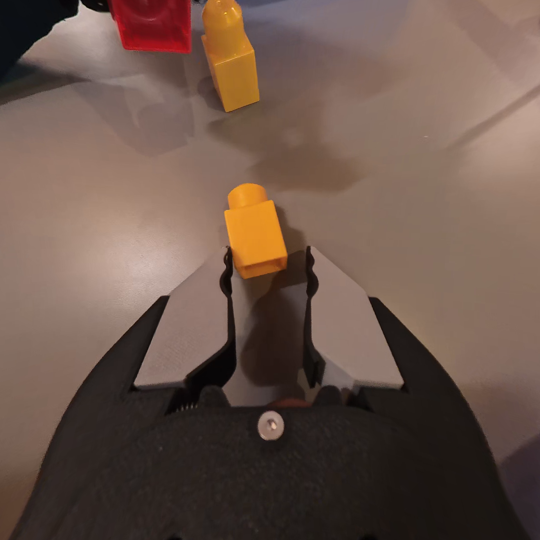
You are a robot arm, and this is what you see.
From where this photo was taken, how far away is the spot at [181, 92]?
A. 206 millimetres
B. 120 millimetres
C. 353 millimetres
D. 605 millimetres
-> A. 206 millimetres
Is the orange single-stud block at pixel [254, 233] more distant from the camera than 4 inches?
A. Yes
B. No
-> A. Yes
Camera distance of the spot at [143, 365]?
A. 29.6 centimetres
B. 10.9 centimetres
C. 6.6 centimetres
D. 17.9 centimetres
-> C. 6.6 centimetres
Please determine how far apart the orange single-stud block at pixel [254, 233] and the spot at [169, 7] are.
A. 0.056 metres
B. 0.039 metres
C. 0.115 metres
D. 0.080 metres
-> C. 0.115 metres
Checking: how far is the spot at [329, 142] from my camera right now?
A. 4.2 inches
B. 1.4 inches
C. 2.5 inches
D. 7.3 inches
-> D. 7.3 inches
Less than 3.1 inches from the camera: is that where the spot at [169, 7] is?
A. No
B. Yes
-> A. No
